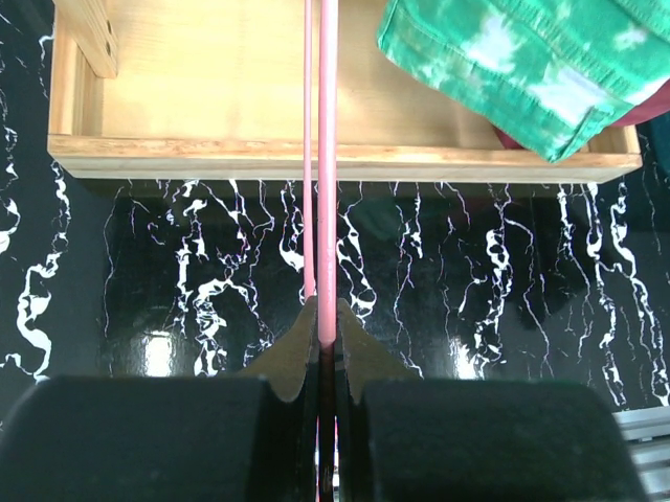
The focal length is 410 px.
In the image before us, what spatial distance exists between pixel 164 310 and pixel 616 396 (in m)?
0.473

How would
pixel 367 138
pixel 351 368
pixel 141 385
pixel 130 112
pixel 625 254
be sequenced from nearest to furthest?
pixel 141 385
pixel 351 368
pixel 130 112
pixel 367 138
pixel 625 254

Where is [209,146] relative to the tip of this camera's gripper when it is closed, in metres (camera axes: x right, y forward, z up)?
(-0.103, 0.187, 0.109)

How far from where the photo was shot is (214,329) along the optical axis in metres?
0.359

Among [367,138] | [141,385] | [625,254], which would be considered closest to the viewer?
[141,385]

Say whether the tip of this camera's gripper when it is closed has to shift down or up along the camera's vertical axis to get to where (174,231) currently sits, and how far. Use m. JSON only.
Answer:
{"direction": "up", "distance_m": 0.040}

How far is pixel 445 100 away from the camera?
0.450 m

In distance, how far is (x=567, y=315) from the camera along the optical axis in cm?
44.3

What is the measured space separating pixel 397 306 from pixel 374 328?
32mm

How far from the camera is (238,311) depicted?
36.6 cm

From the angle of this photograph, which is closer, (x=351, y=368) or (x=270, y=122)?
(x=351, y=368)

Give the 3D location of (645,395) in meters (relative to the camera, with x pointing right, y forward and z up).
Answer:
(0.342, 0.447, -0.156)

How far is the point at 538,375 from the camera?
1.384 ft

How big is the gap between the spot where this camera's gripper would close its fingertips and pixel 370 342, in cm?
5.1

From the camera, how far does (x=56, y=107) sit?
31.3cm

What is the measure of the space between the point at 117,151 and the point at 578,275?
0.477m

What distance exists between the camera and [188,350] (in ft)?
1.152

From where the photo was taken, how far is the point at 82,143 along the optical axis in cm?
31.3

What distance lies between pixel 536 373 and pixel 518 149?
0.791 ft

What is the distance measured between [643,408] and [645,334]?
8.2 cm

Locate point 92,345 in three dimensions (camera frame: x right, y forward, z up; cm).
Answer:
(-20.2, 33.5, -7.5)

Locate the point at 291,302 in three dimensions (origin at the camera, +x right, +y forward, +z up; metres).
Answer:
(-0.042, 0.379, -0.045)

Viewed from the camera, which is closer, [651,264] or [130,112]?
[130,112]

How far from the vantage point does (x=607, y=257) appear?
469 mm

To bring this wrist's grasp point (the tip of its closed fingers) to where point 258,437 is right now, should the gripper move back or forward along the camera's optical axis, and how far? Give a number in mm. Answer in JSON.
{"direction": "back", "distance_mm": 113}

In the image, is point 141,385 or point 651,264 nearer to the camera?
point 141,385
